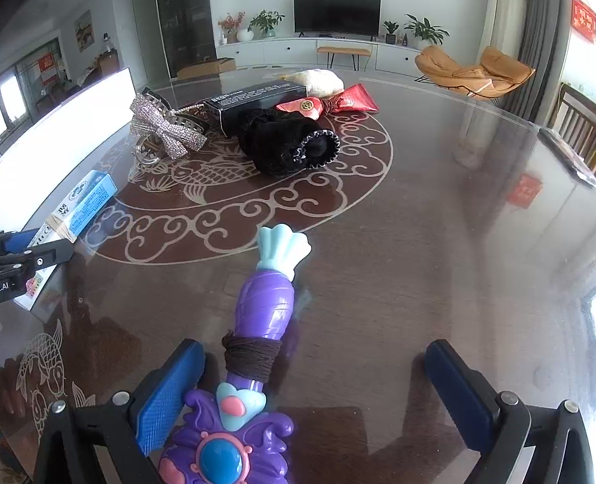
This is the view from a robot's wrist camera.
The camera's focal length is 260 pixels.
[request] Which one is closer to the lens, the spot at pixel column 368, row 228 or the spot at pixel column 268, row 352, in this image? Reply in plain English.
[reply] Comparing the spot at pixel column 368, row 228 with the spot at pixel column 268, row 352, the nearer to the camera is the spot at pixel column 268, row 352.
[request] Which one is closer to the lens, the spot at pixel column 333, row 261 or the spot at pixel column 383, row 208, in this image? Reply in plain English.
[reply] Comparing the spot at pixel column 333, row 261 with the spot at pixel column 383, row 208, the nearer to the camera is the spot at pixel column 333, row 261.
[request] Which one is closer to the lens, the spot at pixel column 117, row 352 or the spot at pixel column 262, row 202, in this image? Reply in plain English.
[reply] Comparing the spot at pixel column 117, row 352 with the spot at pixel column 262, row 202, the nearer to the camera is the spot at pixel column 117, row 352.
[request] Between the spot at pixel column 368, row 228 and the spot at pixel column 117, row 352, how far is it? I need it in centimeters. Reply in plain English.
[reply] distance from the spot at pixel column 117, row 352 to the spot at pixel column 368, row 228 is roughly 16.7 cm
